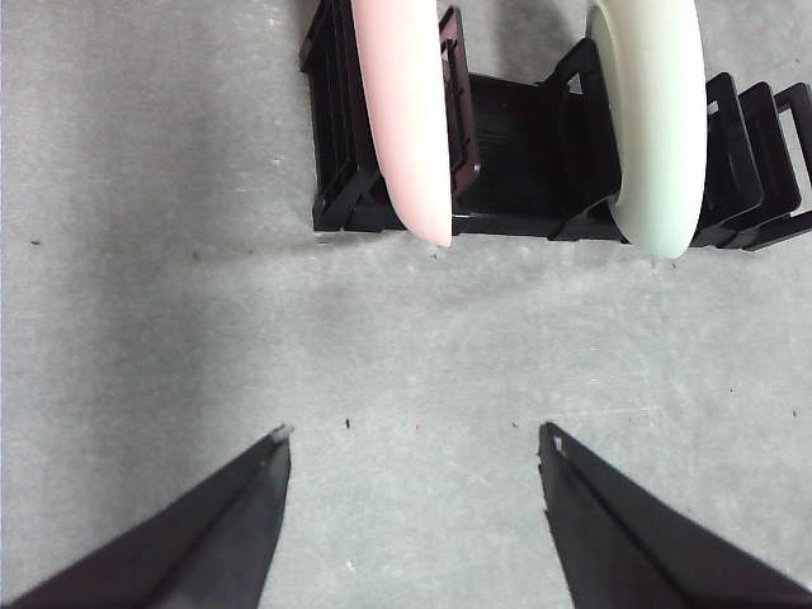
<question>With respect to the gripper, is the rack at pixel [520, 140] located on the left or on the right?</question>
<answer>Pretty sure it's right.</answer>
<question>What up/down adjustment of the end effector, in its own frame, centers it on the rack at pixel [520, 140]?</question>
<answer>It's 36 mm up in the gripper's frame.</answer>
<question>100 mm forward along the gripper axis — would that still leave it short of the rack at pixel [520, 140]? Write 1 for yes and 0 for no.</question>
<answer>1</answer>
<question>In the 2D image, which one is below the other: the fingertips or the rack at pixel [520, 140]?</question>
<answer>In the 2D image, the fingertips are below the rack at pixel [520, 140].</answer>
